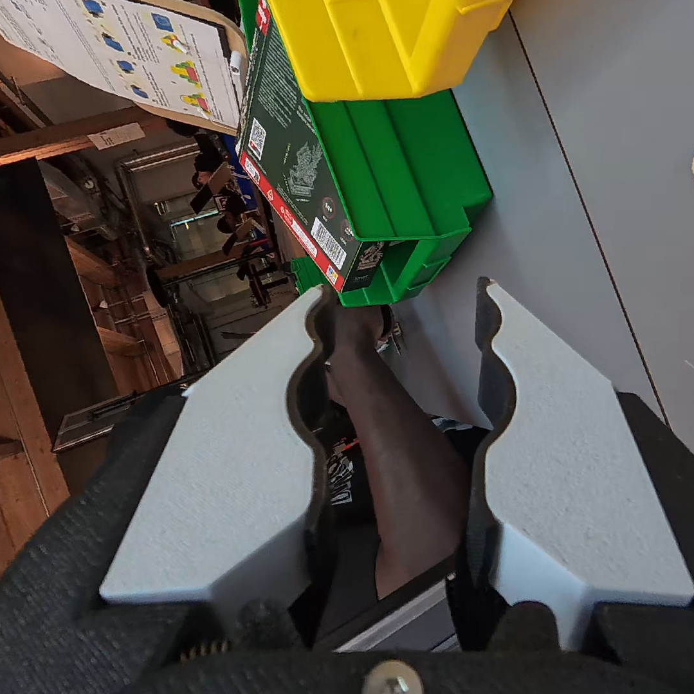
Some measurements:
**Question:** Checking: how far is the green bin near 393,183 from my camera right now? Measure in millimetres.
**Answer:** 328 millimeters

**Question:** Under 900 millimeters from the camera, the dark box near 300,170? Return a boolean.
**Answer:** true

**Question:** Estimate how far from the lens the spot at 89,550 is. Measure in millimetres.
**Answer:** 73 millimeters

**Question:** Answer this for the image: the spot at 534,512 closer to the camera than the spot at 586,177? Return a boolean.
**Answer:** true

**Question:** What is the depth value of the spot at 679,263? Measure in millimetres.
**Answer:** 188 millimeters

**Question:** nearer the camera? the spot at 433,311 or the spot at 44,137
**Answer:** the spot at 433,311

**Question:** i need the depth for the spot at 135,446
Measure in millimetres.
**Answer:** 88 millimeters

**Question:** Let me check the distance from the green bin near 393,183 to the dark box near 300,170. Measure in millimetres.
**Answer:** 159 millimeters

